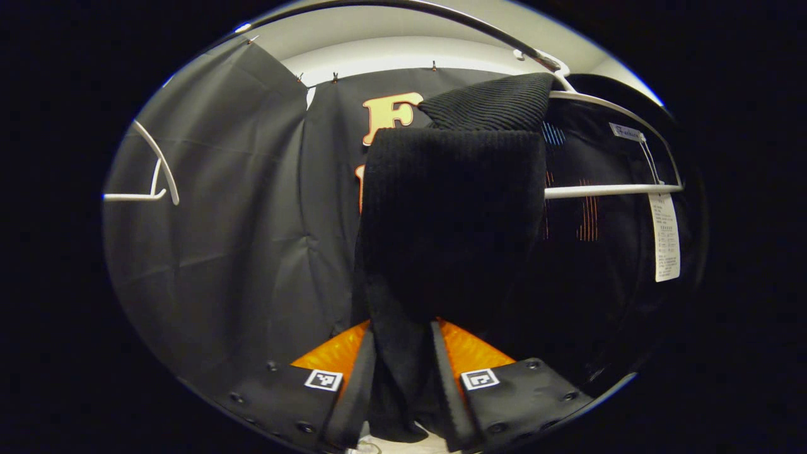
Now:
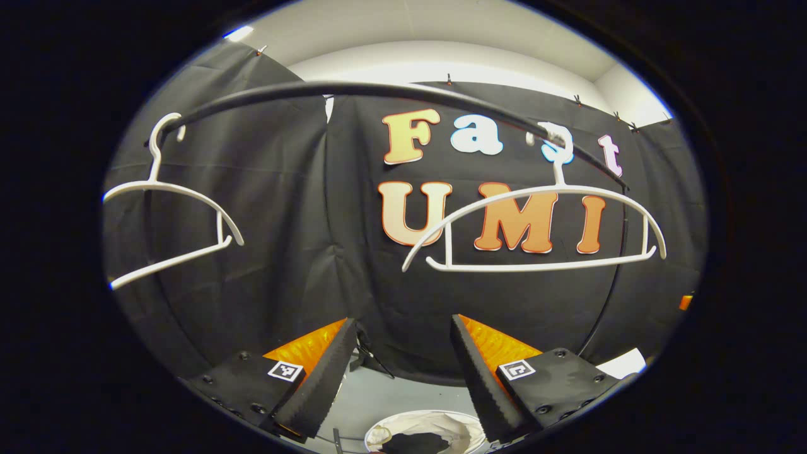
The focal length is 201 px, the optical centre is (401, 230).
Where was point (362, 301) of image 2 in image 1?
[340, 301]
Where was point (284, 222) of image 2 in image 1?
[251, 207]
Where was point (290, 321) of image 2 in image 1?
[257, 321]
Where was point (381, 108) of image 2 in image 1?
[363, 92]
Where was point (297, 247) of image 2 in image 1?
[264, 236]
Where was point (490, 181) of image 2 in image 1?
hidden
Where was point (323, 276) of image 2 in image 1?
[294, 271]
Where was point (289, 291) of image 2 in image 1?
[254, 286]
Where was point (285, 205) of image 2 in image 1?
[254, 188]
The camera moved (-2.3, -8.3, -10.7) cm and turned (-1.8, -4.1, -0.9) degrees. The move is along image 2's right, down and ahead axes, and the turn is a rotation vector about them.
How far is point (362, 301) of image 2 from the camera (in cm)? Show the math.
Same point in image 1: (340, 301)
Lens distortion: too large to triangulate
Depth by eye ≈ 96.3 cm
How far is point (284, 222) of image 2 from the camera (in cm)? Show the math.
Same point in image 1: (251, 207)
Lens distortion: too large to triangulate
Depth by eye ≈ 70.3 cm
